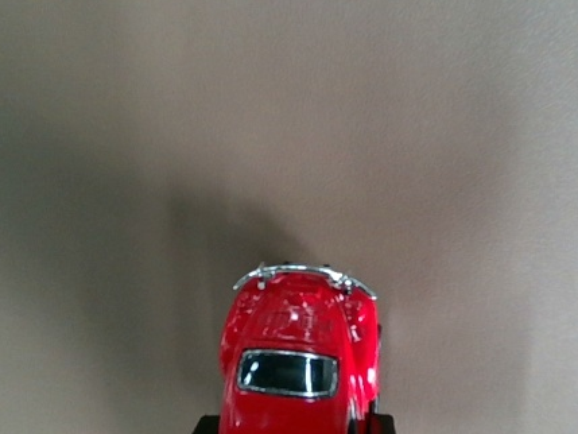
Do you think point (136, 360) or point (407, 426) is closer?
point (407, 426)

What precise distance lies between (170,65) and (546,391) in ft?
0.465

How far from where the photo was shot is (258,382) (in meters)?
0.126

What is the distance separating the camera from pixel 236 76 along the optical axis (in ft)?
0.489

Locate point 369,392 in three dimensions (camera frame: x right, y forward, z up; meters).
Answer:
(0.022, 0.136, -0.047)

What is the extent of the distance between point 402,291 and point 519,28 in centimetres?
7.5

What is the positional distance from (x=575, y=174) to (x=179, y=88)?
0.110 metres

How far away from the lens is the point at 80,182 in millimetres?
170

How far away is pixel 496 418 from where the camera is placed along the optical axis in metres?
0.146

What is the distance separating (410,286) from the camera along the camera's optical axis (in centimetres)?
14.6

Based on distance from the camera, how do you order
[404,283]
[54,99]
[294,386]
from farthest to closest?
[54,99]
[404,283]
[294,386]

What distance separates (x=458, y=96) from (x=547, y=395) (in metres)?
0.087

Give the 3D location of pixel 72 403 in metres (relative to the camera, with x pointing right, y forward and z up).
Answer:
(-0.077, 0.189, -0.067)

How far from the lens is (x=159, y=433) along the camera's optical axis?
0.593 feet

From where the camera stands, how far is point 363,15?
136 mm

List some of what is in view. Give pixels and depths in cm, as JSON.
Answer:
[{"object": "toy", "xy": [290, 375], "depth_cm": 12.5}]

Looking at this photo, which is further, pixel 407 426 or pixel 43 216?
pixel 43 216

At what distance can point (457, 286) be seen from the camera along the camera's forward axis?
5.59 inches
